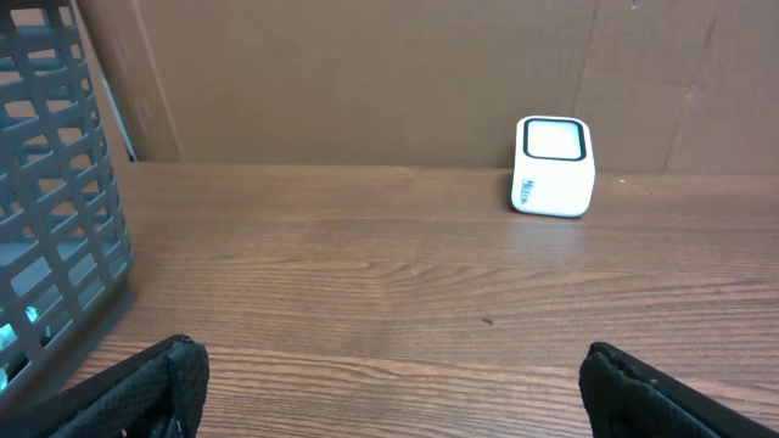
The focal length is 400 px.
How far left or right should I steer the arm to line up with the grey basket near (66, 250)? 0.233 meters left
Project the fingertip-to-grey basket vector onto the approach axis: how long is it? 0.171 meters
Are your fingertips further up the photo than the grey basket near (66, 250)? no
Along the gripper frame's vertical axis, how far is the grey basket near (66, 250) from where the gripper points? 0.071 meters down
